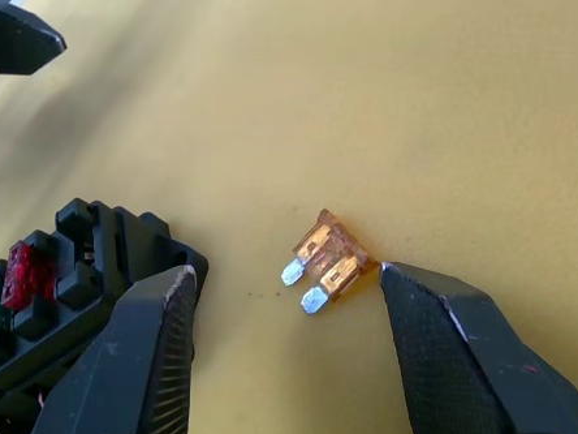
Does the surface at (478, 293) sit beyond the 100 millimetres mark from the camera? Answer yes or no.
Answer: No
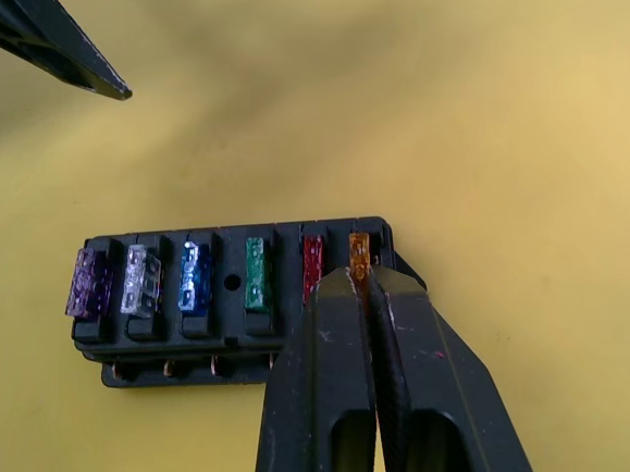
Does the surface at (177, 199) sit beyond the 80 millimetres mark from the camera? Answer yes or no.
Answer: Yes
